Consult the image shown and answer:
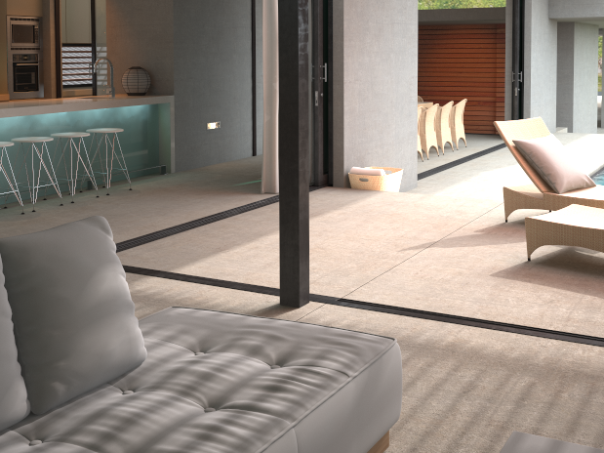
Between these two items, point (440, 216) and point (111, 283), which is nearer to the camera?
point (111, 283)

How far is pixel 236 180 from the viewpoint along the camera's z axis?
9421 millimetres

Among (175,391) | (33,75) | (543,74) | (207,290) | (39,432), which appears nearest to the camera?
(39,432)

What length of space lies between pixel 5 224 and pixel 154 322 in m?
4.21

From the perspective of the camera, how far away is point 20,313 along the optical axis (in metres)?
2.47

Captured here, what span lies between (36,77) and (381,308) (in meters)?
7.30

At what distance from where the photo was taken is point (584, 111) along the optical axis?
21.1m

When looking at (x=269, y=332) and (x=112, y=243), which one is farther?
(x=269, y=332)

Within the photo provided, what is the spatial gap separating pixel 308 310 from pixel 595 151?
11.2 metres

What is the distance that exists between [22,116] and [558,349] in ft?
18.4

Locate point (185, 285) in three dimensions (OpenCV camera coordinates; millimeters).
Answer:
(-698, 349, 5251)

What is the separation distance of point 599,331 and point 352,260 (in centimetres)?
186

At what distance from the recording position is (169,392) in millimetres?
2626

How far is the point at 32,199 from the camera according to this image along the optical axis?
8.19m

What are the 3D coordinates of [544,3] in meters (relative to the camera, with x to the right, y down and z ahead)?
(4.77, -4.35, 16.70)

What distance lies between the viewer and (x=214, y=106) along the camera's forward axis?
10.6 metres

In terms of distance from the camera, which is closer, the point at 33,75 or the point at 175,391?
the point at 175,391

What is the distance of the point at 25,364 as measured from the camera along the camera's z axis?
8.10 feet

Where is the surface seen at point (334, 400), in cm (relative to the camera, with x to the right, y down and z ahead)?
(9, 50, 265)

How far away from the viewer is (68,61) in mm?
12147

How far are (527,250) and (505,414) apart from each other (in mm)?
2641

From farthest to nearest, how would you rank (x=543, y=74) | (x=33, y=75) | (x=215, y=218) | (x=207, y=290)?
(x=543, y=74), (x=33, y=75), (x=215, y=218), (x=207, y=290)

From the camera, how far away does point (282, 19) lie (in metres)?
4.55
